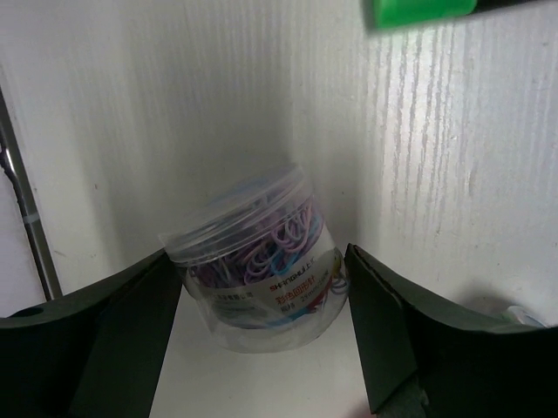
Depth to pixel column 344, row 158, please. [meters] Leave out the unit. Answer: 0.148
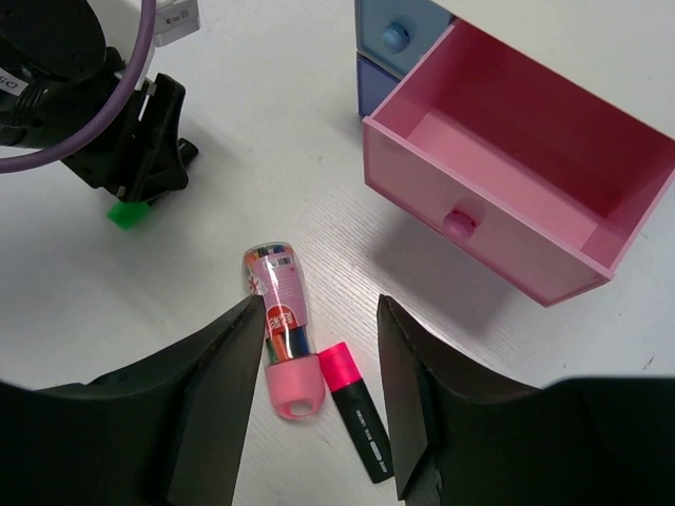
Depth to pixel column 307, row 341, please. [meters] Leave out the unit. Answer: 0.320
